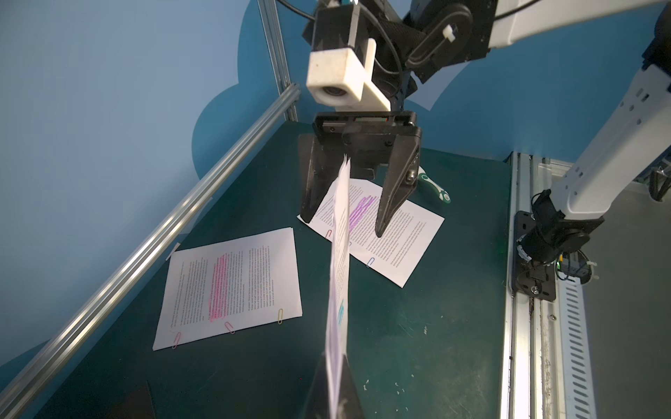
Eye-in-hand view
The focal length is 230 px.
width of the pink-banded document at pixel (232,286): 20.7 centimetres
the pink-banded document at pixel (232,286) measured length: 29.1 centimetres
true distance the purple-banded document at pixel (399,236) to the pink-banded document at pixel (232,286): 38.8 centimetres
